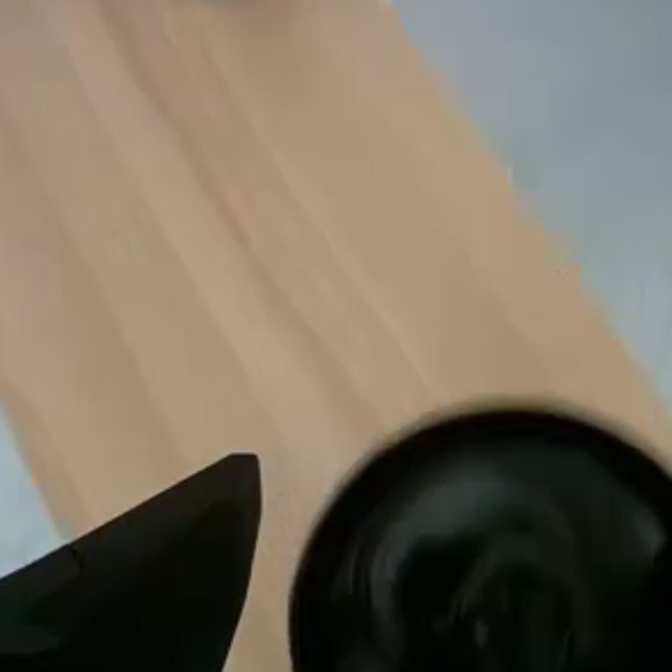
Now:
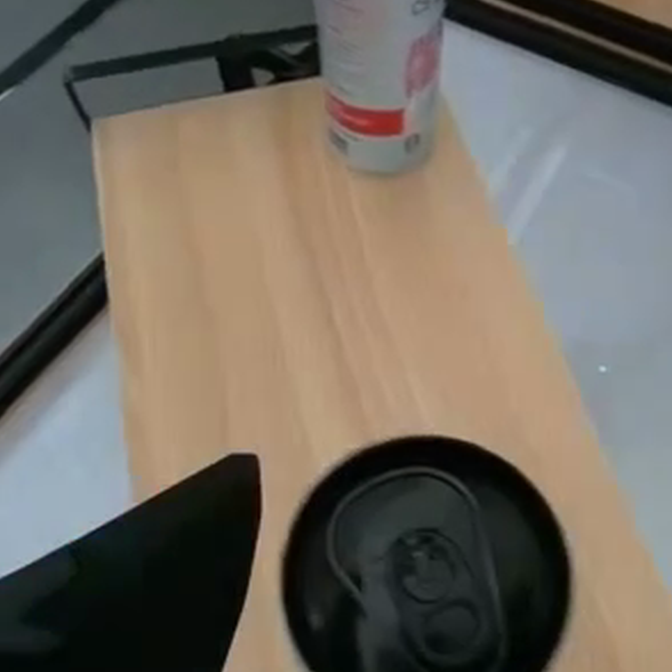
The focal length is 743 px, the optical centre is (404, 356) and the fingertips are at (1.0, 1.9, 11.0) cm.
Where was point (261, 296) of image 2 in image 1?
[124, 192]
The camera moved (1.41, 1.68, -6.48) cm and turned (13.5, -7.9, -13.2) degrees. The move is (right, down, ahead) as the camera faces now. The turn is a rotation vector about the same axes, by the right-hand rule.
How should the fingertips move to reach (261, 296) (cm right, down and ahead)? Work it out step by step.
Same point in image 1: (124, 192)
Lens distortion: small
Without the rotation = (124, 192) rotated by (-13.5, 7.9, 13.2) degrees = (264, 327)
Shift in y = 327 - 296 = 31 px
Pixels from centre = 327 - 356 = -29 px
Depth = (focal length · move down - pixels from centre · move ahead) / shift = (743 · 1.68 - (-29) · (-6.48)) / 31 = (1248.24 - 187.92) / 31 = 1060.32 / 31 = 34.2 cm
Right of the camera = (x - centre x) · depth / focal length = (261 - 404) · 34.2 / 743 = -6.6 cm
Down from the camera = (y - centre y) · depth / focal length = (296 - 356) · 34.2 / 743 = -2.8 cm
From the fingertips = (right, down, depth) - fingertips = (-6.6, -2.8, 34.2) - (1.0, 1.9, 11.0) = (-7.6, -4.7, 23.2) cm
If I closed now, would that point be between the fingertips? no
